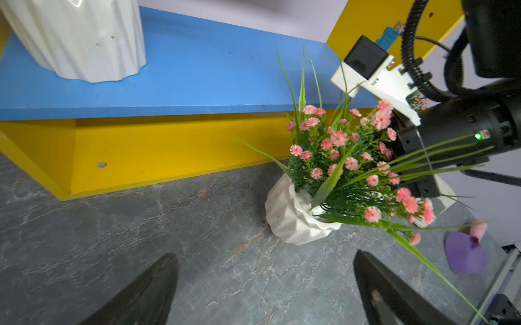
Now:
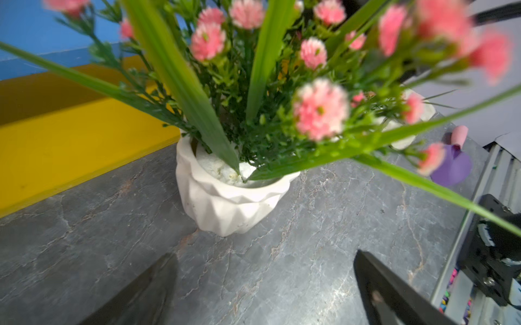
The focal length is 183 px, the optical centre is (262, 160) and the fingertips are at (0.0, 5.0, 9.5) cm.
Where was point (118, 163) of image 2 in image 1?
[201, 172]
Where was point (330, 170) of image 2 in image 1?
[358, 226]
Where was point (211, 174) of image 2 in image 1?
[298, 204]
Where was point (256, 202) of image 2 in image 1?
[321, 229]
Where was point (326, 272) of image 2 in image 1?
[344, 314]
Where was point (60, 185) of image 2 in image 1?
[163, 178]
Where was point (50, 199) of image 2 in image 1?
[154, 186]
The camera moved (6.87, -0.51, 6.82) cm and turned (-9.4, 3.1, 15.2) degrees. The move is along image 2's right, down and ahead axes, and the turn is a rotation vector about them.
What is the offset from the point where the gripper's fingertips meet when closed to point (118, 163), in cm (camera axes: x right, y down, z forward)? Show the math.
Same point in image 1: (201, 172)
Lens distortion: small
Corrected for the turn = (201, 172) rotated by (9.4, -3.1, -15.2) degrees = (192, 159)
Parallax in x = 192 - 118 = 74 px
Pixels from centre = 192 - 262 = -70 px
Depth = (focal length * move right - pixels from centre * move ahead) / parallax = (183 * 6.87 - (-70) * 6.82) / 74 = (1257.21 - (-477.4)) / 74 = 1734.61 / 74 = 23.4 cm
Right of the camera = (x - centre x) * depth / focal length = (118 - 262) * 23.4 / 183 = -18.4 cm
Down from the camera = (y - centre y) * depth / focal length = (163 - 160) * 23.4 / 183 = 0.4 cm
Offset = (right, down, depth) - fingertips = (-18.4, 0.4, 23.4) - (0.0, 5.0, 9.5) = (-18.4, -4.6, 13.9) cm
Between the fingers? no
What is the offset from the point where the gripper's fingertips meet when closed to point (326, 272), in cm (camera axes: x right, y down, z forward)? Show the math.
Same point in image 1: (344, 314)
Lens distortion: small
Corrected for the turn = (344, 314) rotated by (9.4, -3.1, -15.2) degrees = (354, 245)
Parallax in x = 354 - 326 = 28 px
Pixels from centre = 354 - 262 = 92 px
Depth = (focal length * move right - pixels from centre * move ahead) / parallax = (183 * 6.87 - 92 * 6.82) / 28 = (1257.21 - 627.44) / 28 = 629.77 / 28 = 22.5 cm
Right of the camera ~ 7.8 cm
Down from the camera ~ 12.9 cm
Offset = (right, down, depth) - fingertips = (7.8, 12.9, 22.5) - (0.0, 5.0, 9.5) = (7.8, 7.9, 13.0) cm
Between the fingers? no
